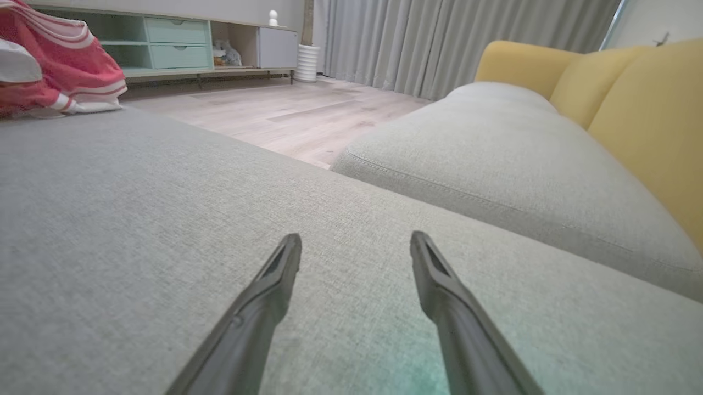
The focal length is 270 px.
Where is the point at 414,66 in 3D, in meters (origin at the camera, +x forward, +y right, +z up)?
(3.158, 0.744, 1.799)

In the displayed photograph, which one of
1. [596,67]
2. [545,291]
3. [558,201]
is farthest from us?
[596,67]

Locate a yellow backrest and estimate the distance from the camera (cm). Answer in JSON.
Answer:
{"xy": [631, 93], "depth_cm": 80.7}

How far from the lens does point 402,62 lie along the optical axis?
3.196 m

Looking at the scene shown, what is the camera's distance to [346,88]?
308.8cm

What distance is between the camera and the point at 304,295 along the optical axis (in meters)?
0.126

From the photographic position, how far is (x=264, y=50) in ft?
7.685

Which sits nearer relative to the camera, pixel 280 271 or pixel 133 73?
pixel 280 271

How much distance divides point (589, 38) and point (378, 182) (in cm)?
336.0

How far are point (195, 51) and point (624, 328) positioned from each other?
2441mm

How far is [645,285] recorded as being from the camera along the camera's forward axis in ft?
0.612

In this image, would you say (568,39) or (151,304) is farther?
(568,39)

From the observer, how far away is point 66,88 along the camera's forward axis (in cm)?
31.7

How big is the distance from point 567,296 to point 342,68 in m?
3.955

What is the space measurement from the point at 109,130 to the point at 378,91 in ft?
10.774

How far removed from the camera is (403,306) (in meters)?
0.128

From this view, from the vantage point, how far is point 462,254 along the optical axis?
0.177m

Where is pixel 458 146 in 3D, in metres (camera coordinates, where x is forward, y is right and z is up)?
(0.452, 0.180, 0.122)
